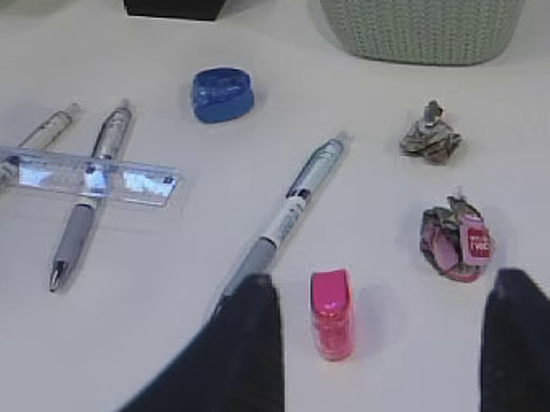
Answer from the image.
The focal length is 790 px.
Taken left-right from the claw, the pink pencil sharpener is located 0.019 m to the left.
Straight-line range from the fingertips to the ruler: 0.415 m.
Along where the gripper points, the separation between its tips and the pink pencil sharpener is 0.214 m.
